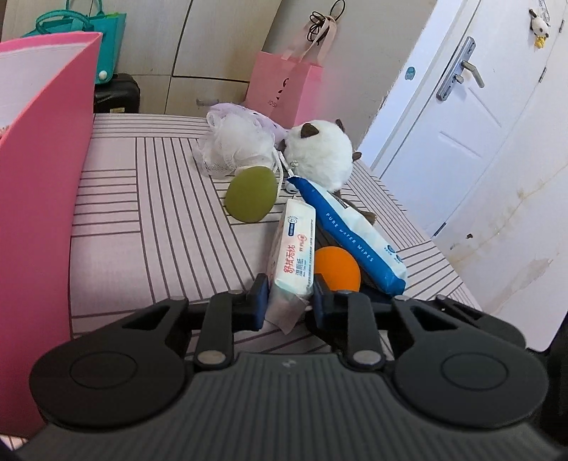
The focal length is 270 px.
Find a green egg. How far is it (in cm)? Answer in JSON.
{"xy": [252, 195], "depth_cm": 20.2}
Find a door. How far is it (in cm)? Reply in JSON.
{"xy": [458, 141], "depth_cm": 78.3}
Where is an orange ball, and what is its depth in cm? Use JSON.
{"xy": [337, 267], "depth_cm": 16.6}
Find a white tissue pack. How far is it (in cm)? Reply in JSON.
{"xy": [292, 254], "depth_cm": 15.7}
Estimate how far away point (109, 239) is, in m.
0.15
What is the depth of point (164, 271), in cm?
15.6
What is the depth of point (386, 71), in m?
0.53
